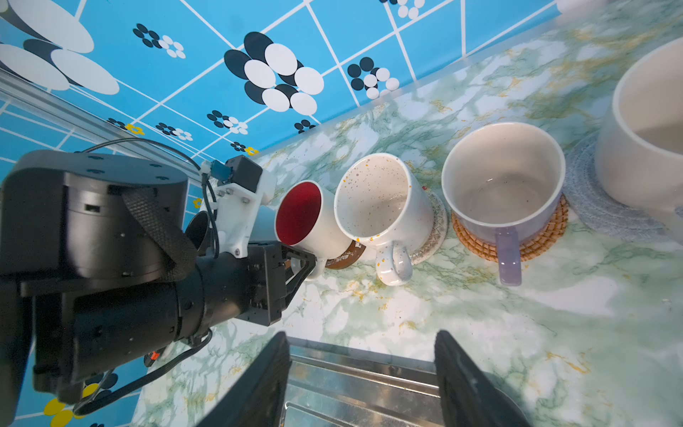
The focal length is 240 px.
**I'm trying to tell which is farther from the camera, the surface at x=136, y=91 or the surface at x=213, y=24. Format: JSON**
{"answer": "surface at x=136, y=91"}

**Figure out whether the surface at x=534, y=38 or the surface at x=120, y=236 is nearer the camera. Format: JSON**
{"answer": "surface at x=120, y=236"}

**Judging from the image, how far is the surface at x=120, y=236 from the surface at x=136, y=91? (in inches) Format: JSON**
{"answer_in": 22.2}

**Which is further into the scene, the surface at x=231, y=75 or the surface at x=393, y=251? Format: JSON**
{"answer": "surface at x=231, y=75"}

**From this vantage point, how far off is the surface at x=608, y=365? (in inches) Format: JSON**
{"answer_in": 7.3}

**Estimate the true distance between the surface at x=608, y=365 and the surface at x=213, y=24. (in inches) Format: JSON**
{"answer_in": 23.9}

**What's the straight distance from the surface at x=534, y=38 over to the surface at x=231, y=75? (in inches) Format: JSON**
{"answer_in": 19.5}

